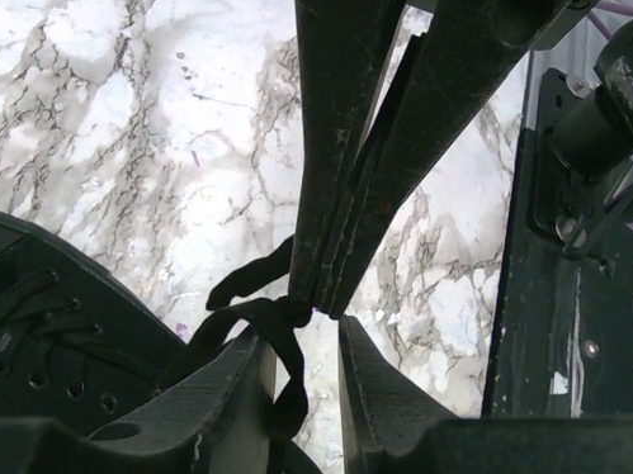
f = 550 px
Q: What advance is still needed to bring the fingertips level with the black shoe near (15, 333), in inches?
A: 1.6 in from the fingertips.
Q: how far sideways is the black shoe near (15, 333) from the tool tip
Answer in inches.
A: Should be 4.9 in to the left.
